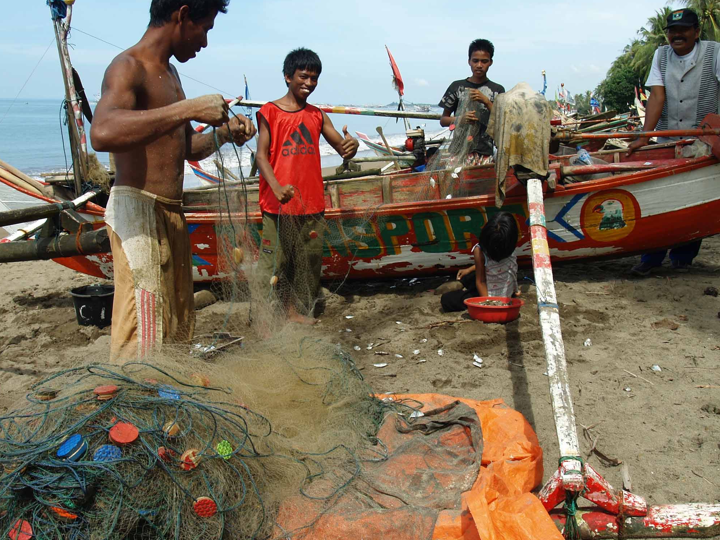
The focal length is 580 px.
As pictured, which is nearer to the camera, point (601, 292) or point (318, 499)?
point (318, 499)

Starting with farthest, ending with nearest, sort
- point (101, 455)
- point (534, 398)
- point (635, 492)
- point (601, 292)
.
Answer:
point (601, 292)
point (534, 398)
point (635, 492)
point (101, 455)

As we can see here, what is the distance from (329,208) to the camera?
6.58 meters

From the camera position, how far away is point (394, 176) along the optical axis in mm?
6917

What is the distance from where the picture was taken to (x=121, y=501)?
70.2 inches

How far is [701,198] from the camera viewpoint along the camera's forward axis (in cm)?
555

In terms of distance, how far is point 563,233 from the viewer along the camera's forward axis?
19.2 ft

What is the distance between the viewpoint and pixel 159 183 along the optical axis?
2866 mm

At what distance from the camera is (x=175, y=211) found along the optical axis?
2.99m

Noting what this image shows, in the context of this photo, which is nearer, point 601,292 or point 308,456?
point 308,456

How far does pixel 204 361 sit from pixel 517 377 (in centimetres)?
212

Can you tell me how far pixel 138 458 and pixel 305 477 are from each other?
31.3 inches

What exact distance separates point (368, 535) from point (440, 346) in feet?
8.08

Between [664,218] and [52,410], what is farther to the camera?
[664,218]

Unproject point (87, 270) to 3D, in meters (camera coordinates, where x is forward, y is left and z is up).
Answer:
(6.66, 3.19, 0.00)

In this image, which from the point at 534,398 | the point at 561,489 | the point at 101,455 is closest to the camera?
the point at 101,455

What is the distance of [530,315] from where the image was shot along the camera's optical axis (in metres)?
4.99

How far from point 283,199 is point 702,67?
165 inches

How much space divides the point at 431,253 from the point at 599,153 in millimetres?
3432

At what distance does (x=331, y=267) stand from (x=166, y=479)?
4462mm

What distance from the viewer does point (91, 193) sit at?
5.58m

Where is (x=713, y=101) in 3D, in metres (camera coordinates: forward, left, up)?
(5.65, -3.42, 1.63)

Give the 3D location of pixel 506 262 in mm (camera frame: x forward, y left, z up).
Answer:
(4984, -1259, 66)
